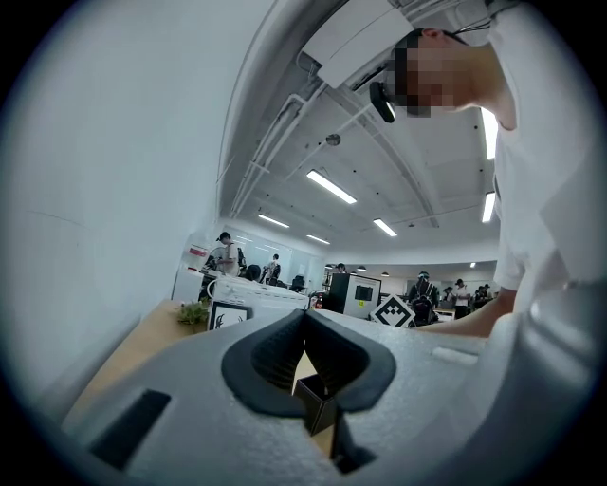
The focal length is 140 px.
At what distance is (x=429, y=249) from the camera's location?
422.8 centimetres

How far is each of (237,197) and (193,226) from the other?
2.270 metres

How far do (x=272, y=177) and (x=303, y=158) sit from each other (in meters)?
1.324

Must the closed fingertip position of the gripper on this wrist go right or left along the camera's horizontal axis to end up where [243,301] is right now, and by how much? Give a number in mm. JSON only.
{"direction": "left", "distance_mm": 265}

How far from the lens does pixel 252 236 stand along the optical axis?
5189 mm

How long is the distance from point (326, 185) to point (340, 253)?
150.29 inches

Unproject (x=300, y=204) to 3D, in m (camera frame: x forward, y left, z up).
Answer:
(5.282, 0.172, 1.333)

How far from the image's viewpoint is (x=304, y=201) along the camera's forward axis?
5001 millimetres

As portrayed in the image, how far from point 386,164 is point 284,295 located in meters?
3.321

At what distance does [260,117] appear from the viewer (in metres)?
2.010

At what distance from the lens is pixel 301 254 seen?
18.843 feet

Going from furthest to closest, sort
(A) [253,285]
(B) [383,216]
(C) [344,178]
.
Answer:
(B) [383,216]
(C) [344,178]
(A) [253,285]

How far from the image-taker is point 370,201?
4.077 meters

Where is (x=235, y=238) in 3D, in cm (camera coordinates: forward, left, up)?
(497.3, 254.0, 4.6)

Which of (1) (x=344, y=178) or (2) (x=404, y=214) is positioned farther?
(2) (x=404, y=214)

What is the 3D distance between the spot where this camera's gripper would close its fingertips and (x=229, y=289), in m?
0.538

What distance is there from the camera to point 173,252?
1.015m

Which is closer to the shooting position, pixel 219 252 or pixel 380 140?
pixel 380 140

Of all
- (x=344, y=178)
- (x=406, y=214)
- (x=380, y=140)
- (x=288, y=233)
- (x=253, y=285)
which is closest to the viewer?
(x=253, y=285)

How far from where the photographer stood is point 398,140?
188.4 cm

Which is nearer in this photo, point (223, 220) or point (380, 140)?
point (380, 140)

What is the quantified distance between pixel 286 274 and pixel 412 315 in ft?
17.788

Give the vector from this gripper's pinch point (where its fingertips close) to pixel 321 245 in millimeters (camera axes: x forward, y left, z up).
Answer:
(6014, -692, -178)

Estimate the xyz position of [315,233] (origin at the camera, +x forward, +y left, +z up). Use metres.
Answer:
(5.974, -0.444, 0.293)

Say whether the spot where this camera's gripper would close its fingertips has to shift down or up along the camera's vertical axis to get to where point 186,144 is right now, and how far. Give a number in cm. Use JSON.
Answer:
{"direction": "up", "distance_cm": 57.3}

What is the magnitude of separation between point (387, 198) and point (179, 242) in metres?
4.600

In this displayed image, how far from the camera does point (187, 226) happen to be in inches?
49.47
